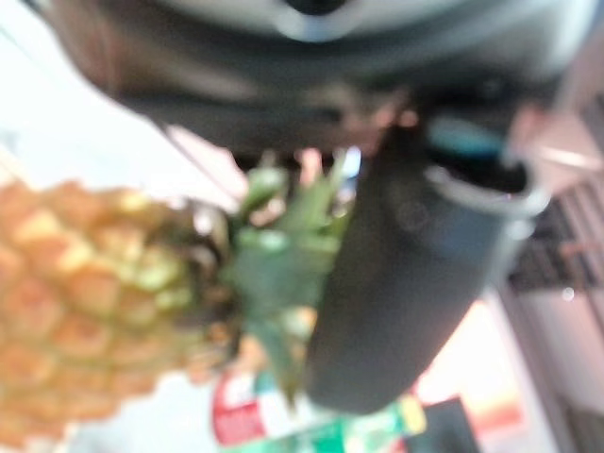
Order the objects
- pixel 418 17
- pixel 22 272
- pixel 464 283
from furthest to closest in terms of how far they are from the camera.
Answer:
pixel 22 272
pixel 464 283
pixel 418 17

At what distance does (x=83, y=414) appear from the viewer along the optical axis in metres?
0.128

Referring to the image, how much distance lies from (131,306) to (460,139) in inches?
5.34

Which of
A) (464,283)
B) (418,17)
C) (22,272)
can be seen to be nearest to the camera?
(418,17)

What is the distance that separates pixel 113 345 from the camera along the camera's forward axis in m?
0.120

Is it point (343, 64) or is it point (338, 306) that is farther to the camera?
point (338, 306)

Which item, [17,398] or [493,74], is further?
[17,398]

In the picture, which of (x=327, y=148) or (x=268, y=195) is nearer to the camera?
(x=327, y=148)

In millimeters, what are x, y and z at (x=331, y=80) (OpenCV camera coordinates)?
(2, -24, 45)

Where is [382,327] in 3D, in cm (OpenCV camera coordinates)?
(1.6, 2.3, 7.1)

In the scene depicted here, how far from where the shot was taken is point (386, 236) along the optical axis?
2.29 inches

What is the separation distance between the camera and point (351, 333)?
0.241 ft

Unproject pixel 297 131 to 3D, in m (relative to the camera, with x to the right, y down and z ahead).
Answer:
(-0.004, -0.020, 0.055)

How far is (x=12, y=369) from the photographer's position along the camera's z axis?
10.8 centimetres

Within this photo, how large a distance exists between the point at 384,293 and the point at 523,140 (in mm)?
40

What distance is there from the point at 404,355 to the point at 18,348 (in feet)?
0.472

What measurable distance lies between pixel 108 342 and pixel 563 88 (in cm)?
16.2

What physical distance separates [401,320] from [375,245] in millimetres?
21

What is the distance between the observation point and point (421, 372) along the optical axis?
7.7 cm

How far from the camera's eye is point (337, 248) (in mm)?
71

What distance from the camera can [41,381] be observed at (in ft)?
0.366

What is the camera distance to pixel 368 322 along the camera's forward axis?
71 millimetres

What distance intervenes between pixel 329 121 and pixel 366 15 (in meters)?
0.017
